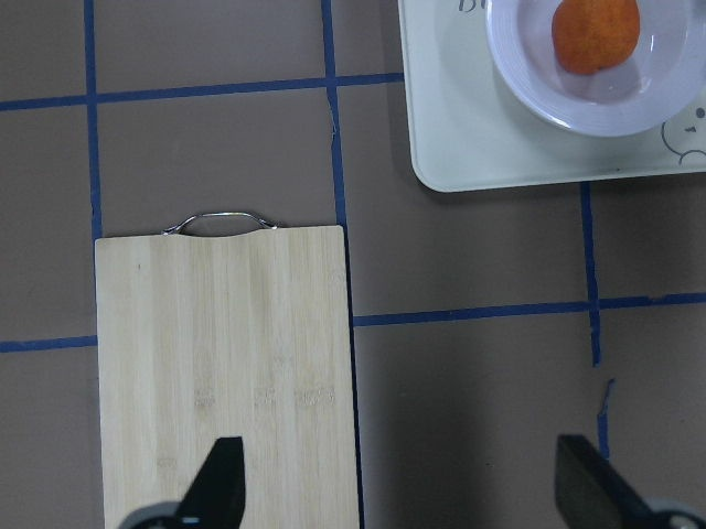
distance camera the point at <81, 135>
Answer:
51.2 centimetres
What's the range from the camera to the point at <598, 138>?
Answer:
50.5 centimetres
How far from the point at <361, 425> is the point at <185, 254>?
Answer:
23.8 centimetres
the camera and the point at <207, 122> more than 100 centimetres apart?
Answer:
No
